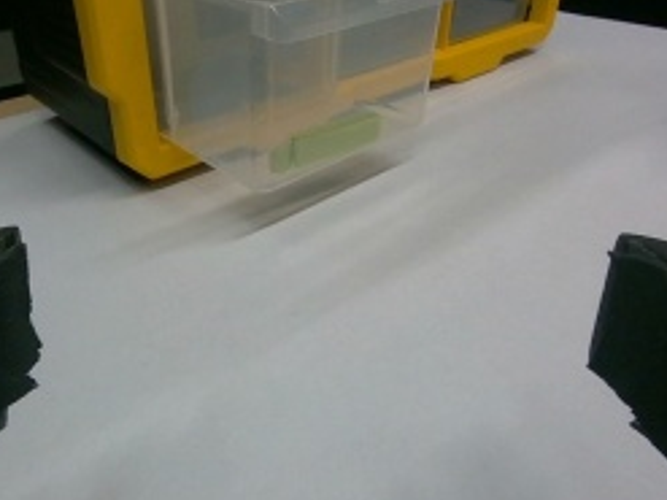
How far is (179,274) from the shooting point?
0.781 ft

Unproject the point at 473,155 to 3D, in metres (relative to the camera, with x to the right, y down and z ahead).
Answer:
(0.078, -0.054, 0.343)

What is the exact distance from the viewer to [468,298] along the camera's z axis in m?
0.235

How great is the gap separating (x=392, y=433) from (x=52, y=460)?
0.100 m

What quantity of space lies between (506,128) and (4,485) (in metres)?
0.329

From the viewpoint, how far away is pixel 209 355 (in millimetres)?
201

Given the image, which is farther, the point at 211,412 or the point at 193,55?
the point at 193,55

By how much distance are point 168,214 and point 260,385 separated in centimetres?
11.9

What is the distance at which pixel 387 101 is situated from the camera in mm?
284

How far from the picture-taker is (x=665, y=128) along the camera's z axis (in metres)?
0.384

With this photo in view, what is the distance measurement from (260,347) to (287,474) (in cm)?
5.1

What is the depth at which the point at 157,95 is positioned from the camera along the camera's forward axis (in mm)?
271

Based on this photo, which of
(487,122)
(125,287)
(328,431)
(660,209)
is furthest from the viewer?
(487,122)

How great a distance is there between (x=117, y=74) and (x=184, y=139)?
0.042 metres

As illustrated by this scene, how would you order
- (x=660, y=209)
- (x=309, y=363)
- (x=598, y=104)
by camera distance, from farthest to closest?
(x=598, y=104) → (x=660, y=209) → (x=309, y=363)

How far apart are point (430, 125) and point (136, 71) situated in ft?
0.636

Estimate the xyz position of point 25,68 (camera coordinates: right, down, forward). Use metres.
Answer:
(-0.190, -0.112, 0.337)

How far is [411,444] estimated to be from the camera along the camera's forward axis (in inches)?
6.98

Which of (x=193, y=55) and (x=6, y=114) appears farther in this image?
(x=6, y=114)

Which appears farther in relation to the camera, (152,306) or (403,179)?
(403,179)

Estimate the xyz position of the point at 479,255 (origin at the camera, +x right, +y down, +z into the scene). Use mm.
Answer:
(61, 2, 261)

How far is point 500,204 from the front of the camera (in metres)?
0.299

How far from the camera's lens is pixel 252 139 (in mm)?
240
